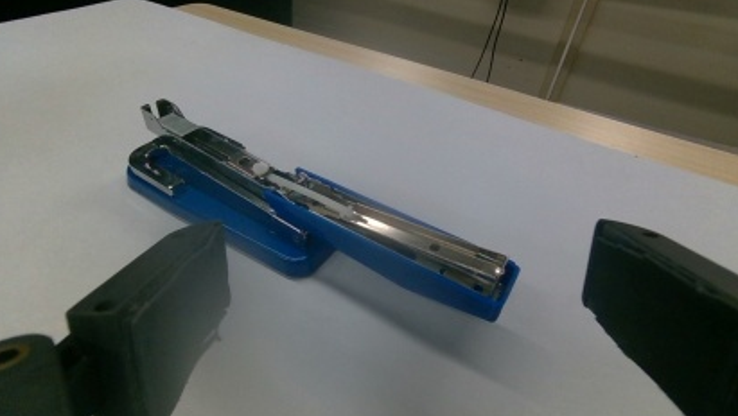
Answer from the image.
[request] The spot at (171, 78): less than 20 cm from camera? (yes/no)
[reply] No.
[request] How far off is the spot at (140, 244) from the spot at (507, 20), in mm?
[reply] 1345 mm.
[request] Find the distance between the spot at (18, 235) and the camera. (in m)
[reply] 0.192 m.
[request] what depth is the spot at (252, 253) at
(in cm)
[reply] 18.9 cm.
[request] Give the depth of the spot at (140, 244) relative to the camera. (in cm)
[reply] 19.2 cm.
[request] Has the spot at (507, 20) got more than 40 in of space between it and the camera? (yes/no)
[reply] Yes.
